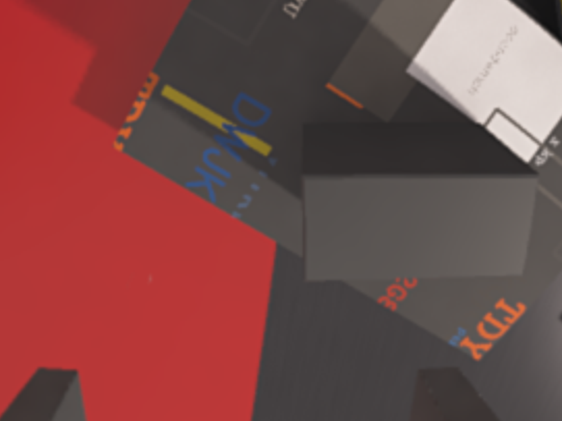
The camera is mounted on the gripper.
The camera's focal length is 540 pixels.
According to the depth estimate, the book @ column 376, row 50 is 7.0in from the camera.
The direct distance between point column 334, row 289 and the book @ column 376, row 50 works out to 4.1in.
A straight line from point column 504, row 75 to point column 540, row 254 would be 3.0in long.
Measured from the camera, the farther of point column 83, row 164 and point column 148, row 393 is point column 148, row 393.
